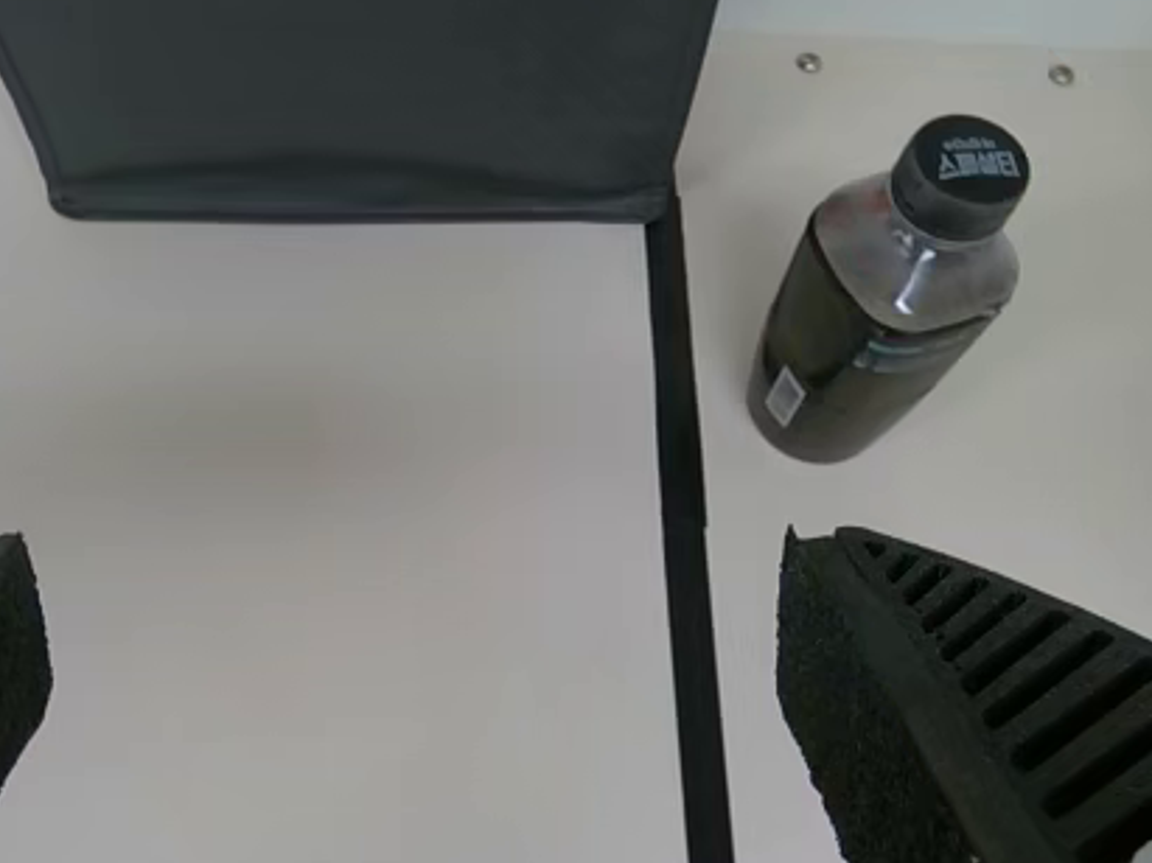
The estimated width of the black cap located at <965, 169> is 3.7 cm.
